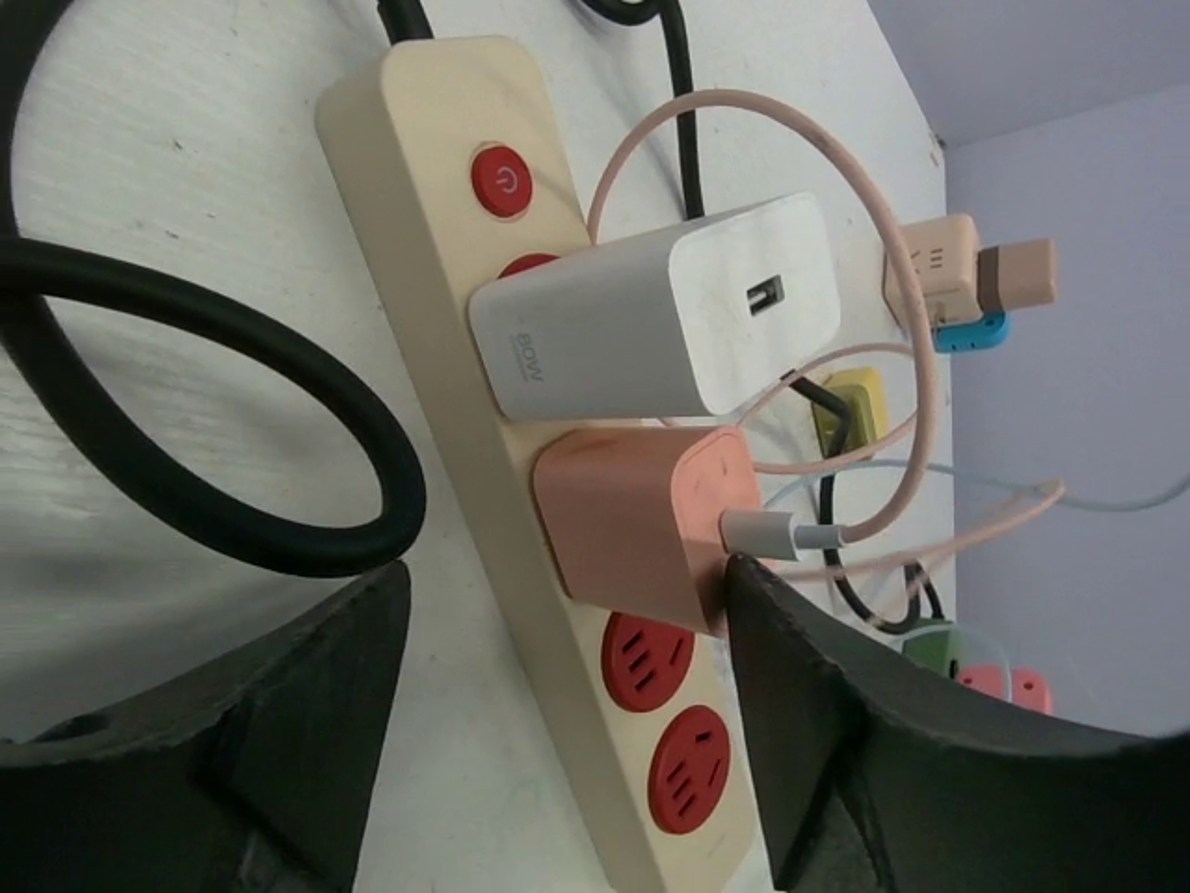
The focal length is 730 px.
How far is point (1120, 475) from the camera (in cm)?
63.3
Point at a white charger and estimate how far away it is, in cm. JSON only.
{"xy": [679, 320], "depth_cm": 11.7}
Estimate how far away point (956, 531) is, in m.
0.697
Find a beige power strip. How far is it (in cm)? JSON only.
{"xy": [443, 213], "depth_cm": 15.0}
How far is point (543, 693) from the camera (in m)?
0.198
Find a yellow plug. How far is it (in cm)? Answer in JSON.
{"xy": [861, 386], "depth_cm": 37.9}
